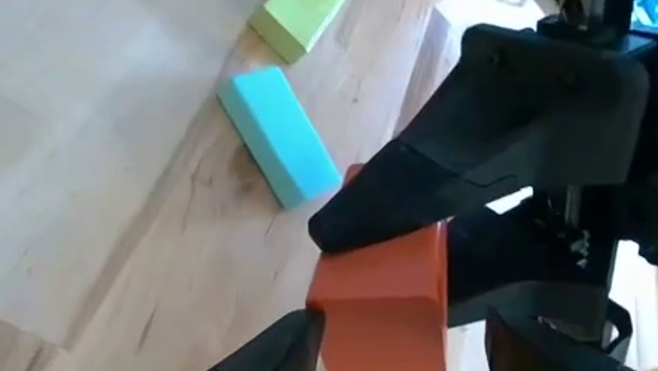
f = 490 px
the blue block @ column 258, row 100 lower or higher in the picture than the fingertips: Higher.
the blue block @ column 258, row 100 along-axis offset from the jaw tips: 116 mm.
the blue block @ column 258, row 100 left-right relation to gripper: Left.
